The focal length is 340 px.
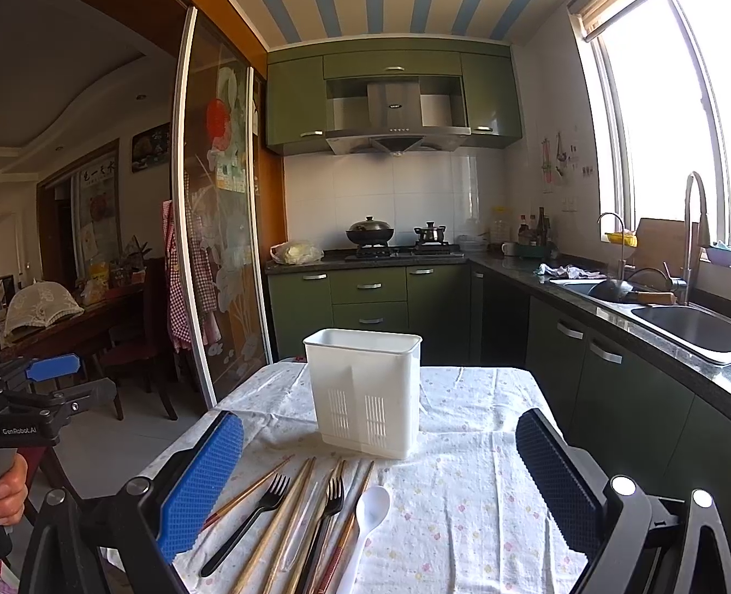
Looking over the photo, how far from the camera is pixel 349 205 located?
2.50 metres

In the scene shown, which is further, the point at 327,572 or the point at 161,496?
the point at 327,572

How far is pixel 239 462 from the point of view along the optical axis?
0.41m

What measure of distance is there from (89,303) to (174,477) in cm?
239.3

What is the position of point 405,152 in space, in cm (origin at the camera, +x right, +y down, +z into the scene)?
(30.0, -111.4, 240.0)

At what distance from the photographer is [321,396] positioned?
0.43 metres

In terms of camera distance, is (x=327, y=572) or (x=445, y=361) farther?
(x=445, y=361)

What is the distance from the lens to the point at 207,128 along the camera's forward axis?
4.311 feet

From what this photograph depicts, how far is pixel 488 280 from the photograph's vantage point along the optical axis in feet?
5.33

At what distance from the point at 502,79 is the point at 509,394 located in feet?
7.51

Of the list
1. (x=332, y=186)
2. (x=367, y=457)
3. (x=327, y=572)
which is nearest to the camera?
(x=327, y=572)

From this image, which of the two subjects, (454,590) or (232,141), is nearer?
(454,590)

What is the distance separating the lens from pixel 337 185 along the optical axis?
2.47 m

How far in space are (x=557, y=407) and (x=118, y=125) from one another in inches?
157.89

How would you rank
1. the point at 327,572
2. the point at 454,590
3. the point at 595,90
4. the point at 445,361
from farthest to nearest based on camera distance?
the point at 445,361
the point at 595,90
the point at 327,572
the point at 454,590

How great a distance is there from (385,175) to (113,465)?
262.0 cm

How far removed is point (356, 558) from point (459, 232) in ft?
8.18

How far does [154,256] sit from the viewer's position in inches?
103.36

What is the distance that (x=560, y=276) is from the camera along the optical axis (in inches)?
47.01

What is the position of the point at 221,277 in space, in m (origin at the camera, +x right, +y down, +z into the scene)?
(-0.694, -0.102, 1.526)

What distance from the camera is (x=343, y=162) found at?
7.987ft

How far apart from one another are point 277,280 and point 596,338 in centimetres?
179.4

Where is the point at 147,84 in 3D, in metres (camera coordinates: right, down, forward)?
(-1.817, -1.811, 1.940)
